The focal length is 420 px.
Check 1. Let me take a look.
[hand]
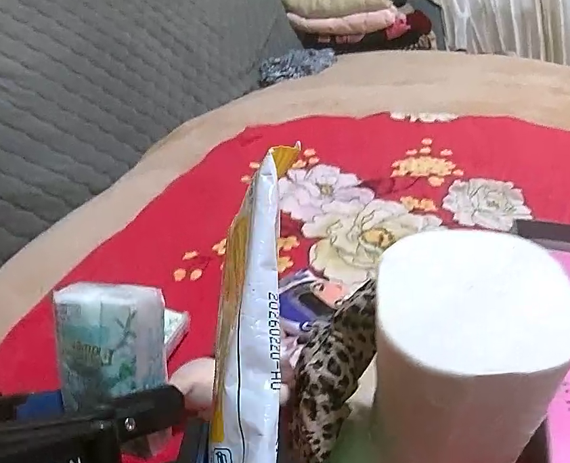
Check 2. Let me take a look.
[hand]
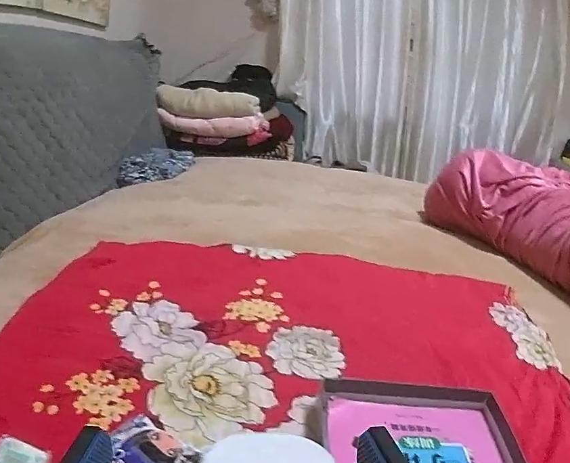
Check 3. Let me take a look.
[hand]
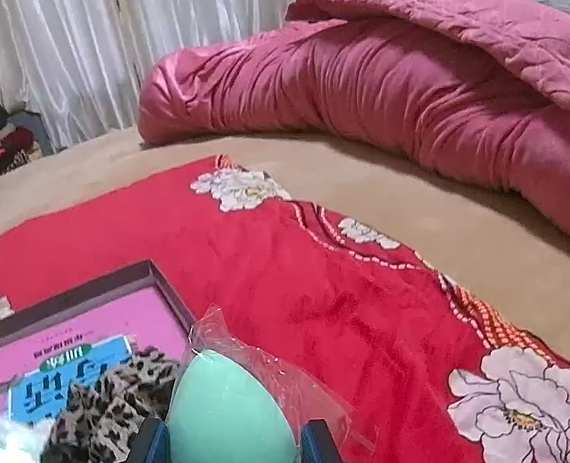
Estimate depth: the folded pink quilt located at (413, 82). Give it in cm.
55.8 cm
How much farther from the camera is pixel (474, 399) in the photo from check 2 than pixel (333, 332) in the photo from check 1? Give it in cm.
24.5 cm
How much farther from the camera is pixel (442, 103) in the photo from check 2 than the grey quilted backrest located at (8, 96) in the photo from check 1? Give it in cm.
218.3 cm
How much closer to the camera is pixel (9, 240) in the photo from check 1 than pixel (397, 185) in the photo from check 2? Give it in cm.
114.5 cm
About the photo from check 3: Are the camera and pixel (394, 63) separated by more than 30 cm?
Yes
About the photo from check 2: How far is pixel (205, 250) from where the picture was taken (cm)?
82.0 cm
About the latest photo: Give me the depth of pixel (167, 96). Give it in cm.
106.5 cm
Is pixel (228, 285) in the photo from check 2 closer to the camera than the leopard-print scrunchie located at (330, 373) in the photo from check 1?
No
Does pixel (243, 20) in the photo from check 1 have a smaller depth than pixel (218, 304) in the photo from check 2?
No
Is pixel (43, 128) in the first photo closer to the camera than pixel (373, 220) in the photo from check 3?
No
